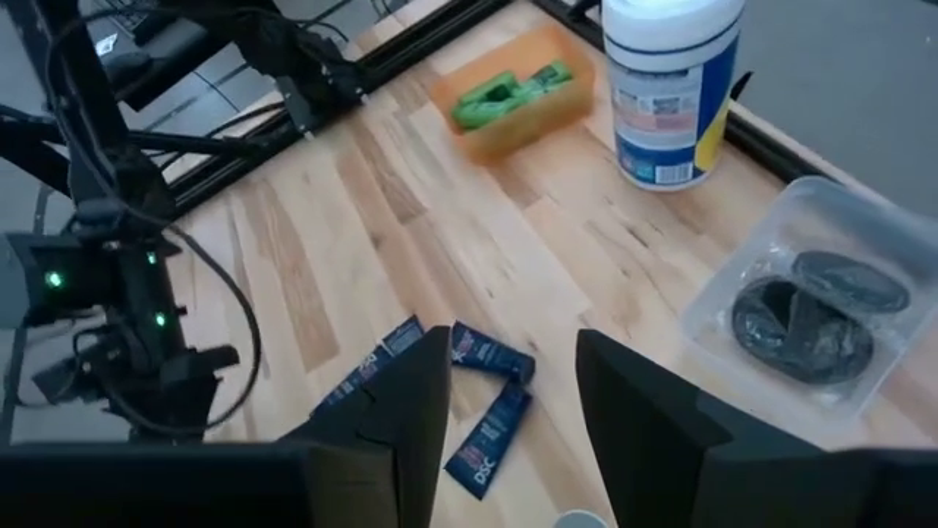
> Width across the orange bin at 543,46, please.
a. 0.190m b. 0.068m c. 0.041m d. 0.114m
a
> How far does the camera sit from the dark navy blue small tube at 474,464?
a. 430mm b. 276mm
a
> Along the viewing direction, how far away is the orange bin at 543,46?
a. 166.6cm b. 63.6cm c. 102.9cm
b
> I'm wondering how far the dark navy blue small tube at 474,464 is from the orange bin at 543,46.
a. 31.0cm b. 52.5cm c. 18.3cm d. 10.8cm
b
